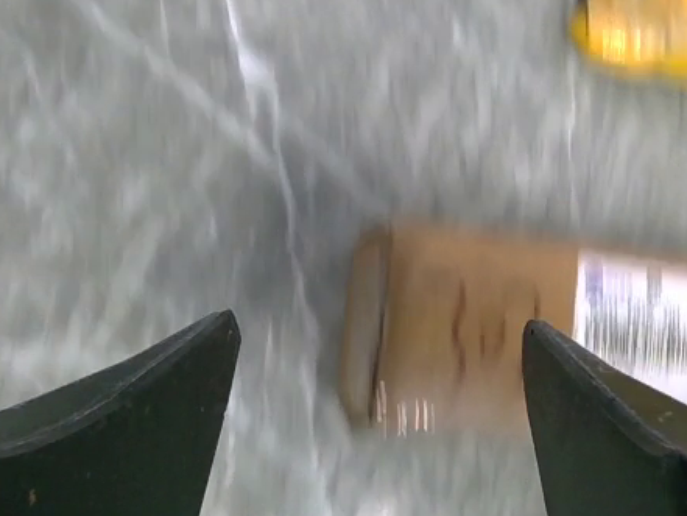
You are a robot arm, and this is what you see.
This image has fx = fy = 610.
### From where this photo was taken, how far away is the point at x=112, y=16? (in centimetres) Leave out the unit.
27.2

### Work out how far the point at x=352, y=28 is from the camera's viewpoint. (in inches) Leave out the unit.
11.5

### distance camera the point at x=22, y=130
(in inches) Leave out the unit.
10.3

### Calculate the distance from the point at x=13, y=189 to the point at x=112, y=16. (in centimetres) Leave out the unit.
8.5

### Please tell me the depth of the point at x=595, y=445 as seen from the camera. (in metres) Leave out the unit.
0.089

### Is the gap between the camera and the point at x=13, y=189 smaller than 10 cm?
no

